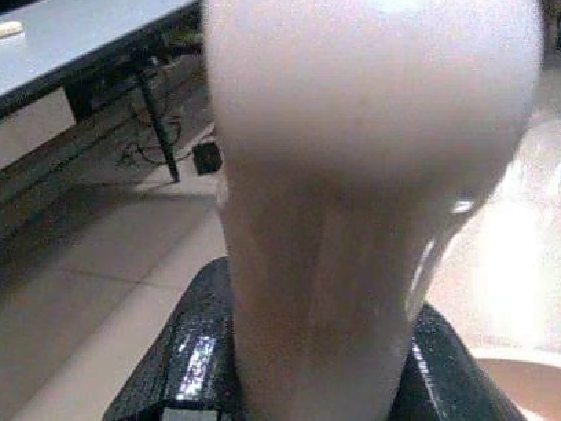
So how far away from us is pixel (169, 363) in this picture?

~62 mm

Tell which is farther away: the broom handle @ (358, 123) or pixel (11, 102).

Pixel (11, 102)

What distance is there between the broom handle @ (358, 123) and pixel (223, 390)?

~31 mm

